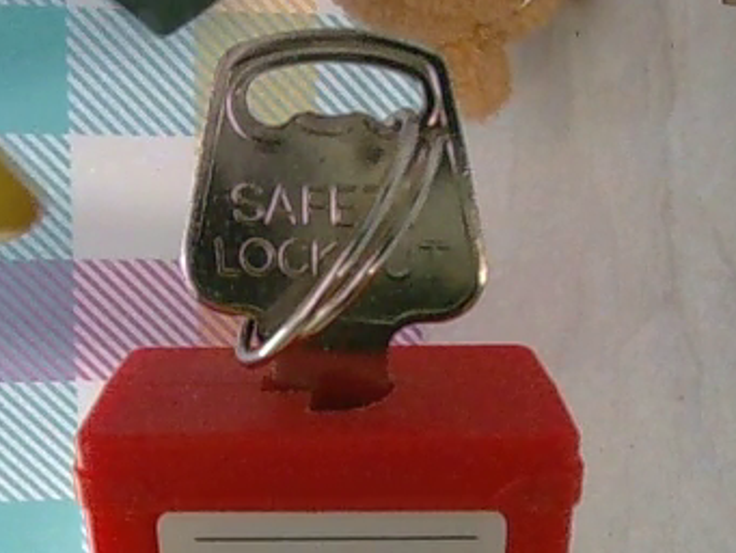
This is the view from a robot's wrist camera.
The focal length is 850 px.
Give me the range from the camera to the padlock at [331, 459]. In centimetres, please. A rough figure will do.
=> 6
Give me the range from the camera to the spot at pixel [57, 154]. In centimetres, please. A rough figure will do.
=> 60
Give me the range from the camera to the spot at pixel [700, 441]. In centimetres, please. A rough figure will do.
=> 27
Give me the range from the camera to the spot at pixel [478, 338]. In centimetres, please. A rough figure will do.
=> 50
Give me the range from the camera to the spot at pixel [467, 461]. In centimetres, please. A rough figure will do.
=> 6
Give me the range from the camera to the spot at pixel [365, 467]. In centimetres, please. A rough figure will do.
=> 6
